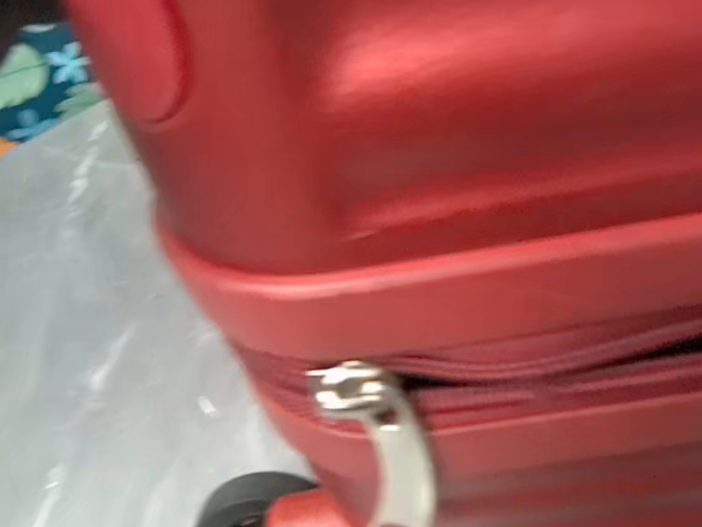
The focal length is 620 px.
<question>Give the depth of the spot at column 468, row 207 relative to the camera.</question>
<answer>9.0 cm</answer>
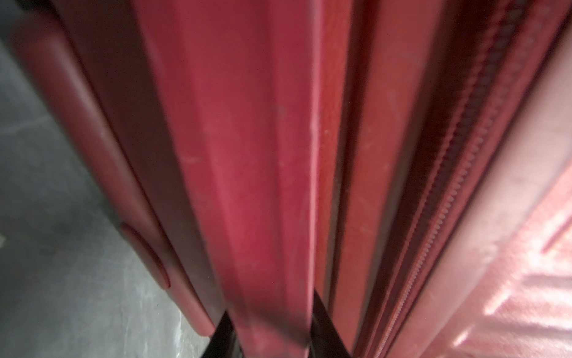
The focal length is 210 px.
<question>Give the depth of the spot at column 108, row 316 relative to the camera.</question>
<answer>9.5 cm</answer>
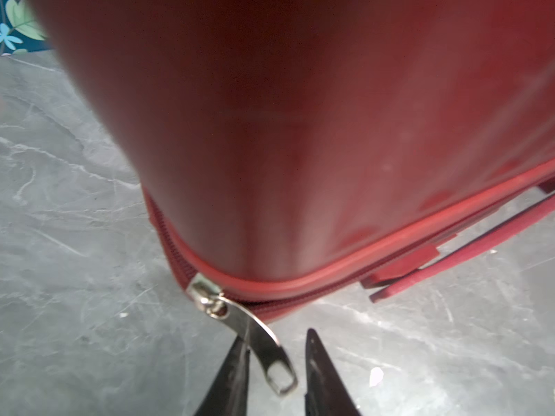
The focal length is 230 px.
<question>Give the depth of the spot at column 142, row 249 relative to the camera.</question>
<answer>22.0 cm</answer>
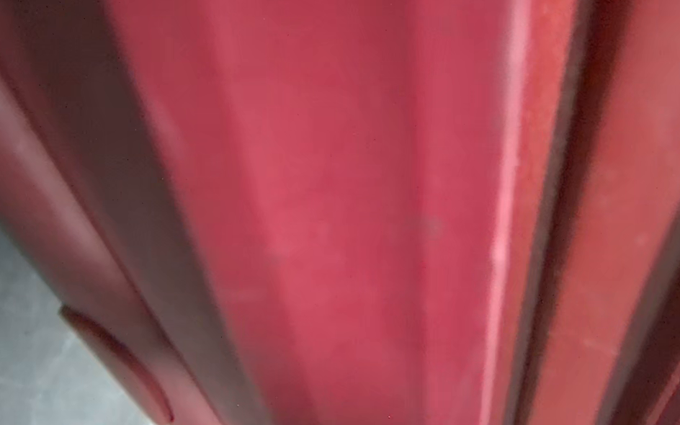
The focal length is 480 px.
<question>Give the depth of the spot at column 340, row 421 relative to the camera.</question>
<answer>6.2 cm</answer>
